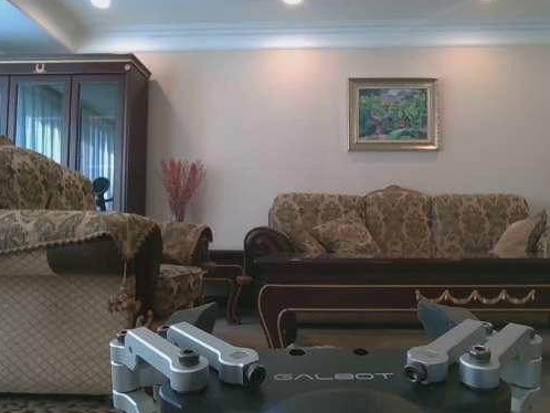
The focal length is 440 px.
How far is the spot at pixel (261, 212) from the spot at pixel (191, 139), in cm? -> 90.1cm
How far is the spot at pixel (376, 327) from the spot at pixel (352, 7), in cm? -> 258.9cm
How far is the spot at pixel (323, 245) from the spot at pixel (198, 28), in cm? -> 230.9cm
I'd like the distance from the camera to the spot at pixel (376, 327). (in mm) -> 2703mm
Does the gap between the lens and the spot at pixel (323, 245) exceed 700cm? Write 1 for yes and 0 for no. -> 0
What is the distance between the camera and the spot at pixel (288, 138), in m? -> 3.835m
